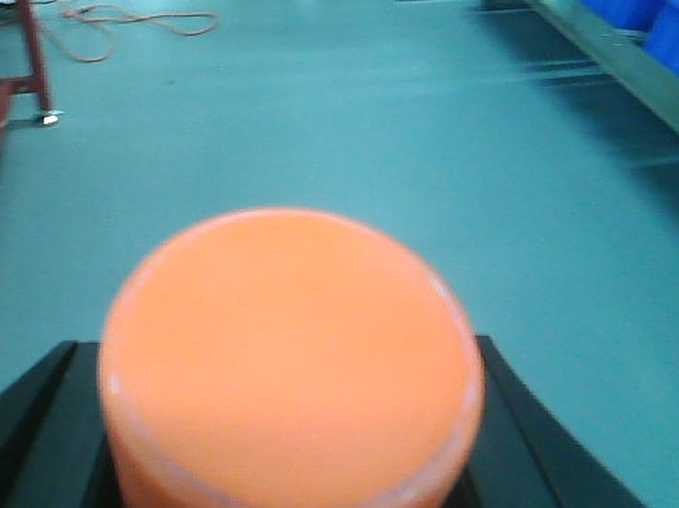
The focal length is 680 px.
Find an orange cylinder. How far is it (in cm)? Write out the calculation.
Position in the image: (289, 343)
Edge pixels: (98, 378), (484, 378)
Apparent size = 484 - 98 = 386 px
Real size ≈ 4.9 cm
Distance from the camera = focal length × real size / apparent size = 680 × 4.9 / 386 = 8.6 cm
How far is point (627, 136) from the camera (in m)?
2.10
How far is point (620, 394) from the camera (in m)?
1.36
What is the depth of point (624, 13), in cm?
184.4
